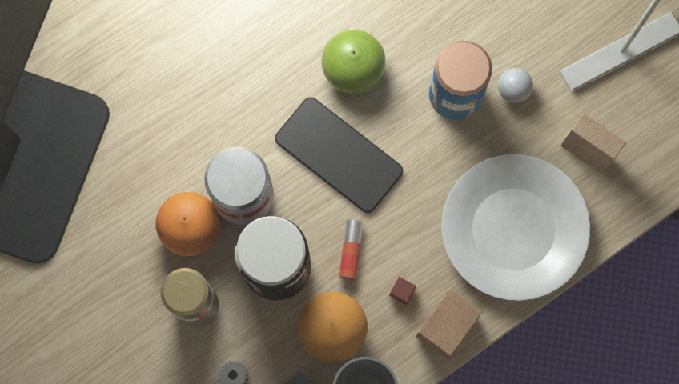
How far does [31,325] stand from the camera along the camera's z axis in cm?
161.0

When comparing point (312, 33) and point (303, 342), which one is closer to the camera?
point (303, 342)

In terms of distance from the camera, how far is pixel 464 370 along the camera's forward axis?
2.325 meters

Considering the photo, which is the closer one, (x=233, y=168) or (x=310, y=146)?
(x=233, y=168)

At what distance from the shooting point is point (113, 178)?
1644 mm

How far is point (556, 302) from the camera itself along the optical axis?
2346mm

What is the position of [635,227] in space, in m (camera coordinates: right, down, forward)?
(0.358, 0.043, 1.629)

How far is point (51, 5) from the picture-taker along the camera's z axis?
1.687 metres

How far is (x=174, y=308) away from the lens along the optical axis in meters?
1.479

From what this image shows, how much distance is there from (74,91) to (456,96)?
474 millimetres

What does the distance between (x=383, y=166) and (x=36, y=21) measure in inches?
17.46

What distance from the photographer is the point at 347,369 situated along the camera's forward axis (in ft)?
5.010

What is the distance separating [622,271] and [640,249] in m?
0.052

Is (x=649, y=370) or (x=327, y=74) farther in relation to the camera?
(x=649, y=370)

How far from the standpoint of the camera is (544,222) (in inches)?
64.05

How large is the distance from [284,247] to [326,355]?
145 millimetres

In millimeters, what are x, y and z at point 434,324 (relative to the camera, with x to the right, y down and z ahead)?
(109, 153, 1549)
